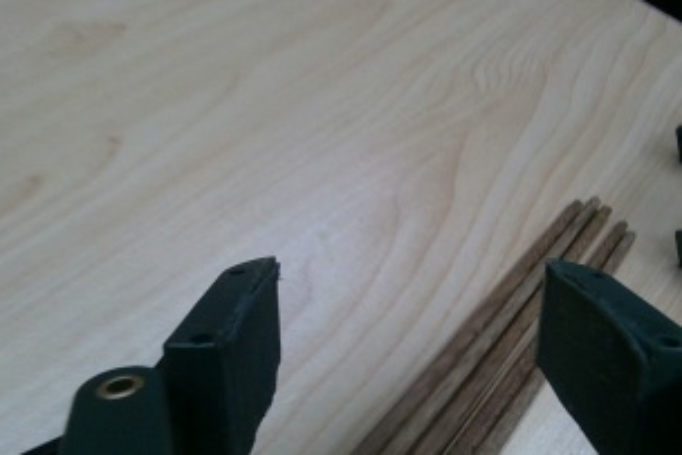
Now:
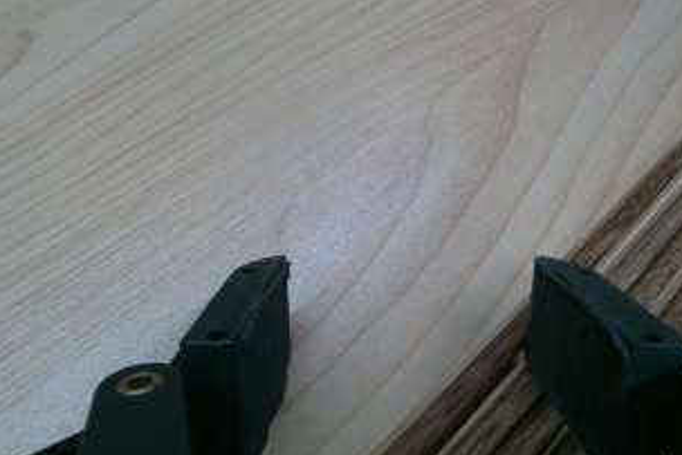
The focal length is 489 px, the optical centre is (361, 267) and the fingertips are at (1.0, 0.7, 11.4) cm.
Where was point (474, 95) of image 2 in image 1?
[425, 181]
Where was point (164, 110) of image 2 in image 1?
[219, 192]
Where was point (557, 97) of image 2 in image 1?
[479, 182]
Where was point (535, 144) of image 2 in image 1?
[466, 213]
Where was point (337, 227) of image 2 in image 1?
[343, 268]
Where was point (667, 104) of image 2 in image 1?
[549, 185]
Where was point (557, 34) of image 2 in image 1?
[477, 140]
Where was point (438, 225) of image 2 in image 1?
[407, 266]
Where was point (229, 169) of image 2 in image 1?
[268, 231]
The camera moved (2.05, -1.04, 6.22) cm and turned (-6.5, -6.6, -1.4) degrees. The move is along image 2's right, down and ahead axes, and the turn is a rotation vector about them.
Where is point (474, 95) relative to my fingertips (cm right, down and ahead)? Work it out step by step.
Same point in image 1: (425, 181)
Lens distortion: small
Without the rotation = (425, 181) rotated by (6.5, 6.6, 1.4) degrees = (489, 122)
Parallax in y = 122 - 95 = 27 px
Pixels from centre = 122 - 267 = -145 px
Depth = (focal length · move down - pixels from centre · move ahead) / parallax = (489 · (-1.04) - (-145) · 6.22) / 27 = (-508.56 - (-901.9)) / 27 = 393.34 / 27 = 14.6 cm
Right of the camera = (x - centre x) · depth / focal length = (474 - 361) · 14.6 / 489 = 3.4 cm
Down from the camera = (y - centre y) · depth / focal length = (95 - 267) · 14.6 / 489 = -5.1 cm
Offset = (right, down, depth) - fingertips = (3.4, -5.1, 14.6) - (1.0, 0.7, 11.4) = (2.4, -5.8, 3.2) cm
Between the fingers? no
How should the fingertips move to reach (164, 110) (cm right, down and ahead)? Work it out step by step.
Same point in image 1: (219, 192)
Lens distortion: small
Without the rotation = (219, 192) rotated by (6.5, 6.6, 1.4) degrees = (278, 134)
Parallax in x = 278 - 164 = 114 px
Pixels from centre = 278 - 361 = -83 px
Depth = (focal length · move right - pixels from centre · move ahead) / parallax = (489 · 2.05 - (-83) · 6.22) / 114 = (1002.45 - (-516.26)) / 114 = 1518.71 / 114 = 13.3 cm
Right of the camera = (x - centre x) · depth / focal length = (164 - 361) · 13.3 / 489 = -5.4 cm
Down from the camera = (y - centre y) · depth / focal length = (110 - 267) · 13.3 / 489 = -4.3 cm
Offset = (right, down, depth) - fingertips = (-5.4, -4.3, 13.3) - (1.0, 0.7, 11.4) = (-6.4, -5.0, 1.9) cm
Between the fingers? no
